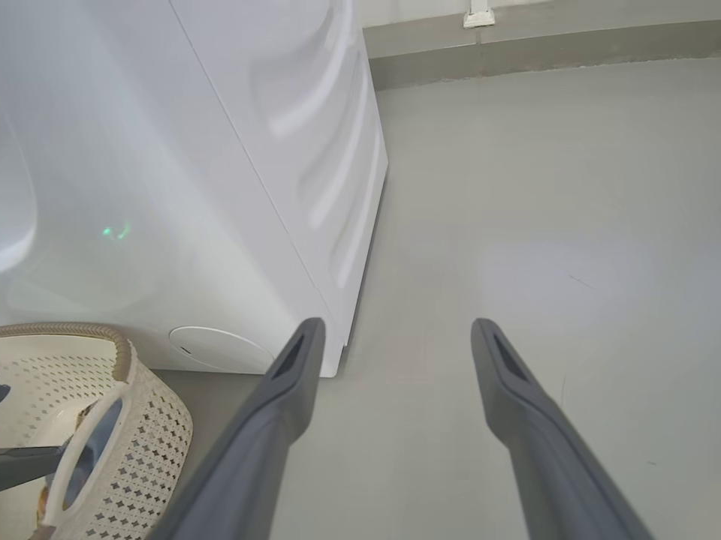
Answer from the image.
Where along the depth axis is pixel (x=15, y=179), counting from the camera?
25.2 cm.

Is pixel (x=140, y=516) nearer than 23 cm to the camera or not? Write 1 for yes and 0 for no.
0

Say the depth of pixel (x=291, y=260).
30.5 cm.

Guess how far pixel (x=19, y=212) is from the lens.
28.5 cm.

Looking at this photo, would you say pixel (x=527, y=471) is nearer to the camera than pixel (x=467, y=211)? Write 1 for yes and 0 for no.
1

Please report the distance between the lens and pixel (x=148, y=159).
20.0 cm.

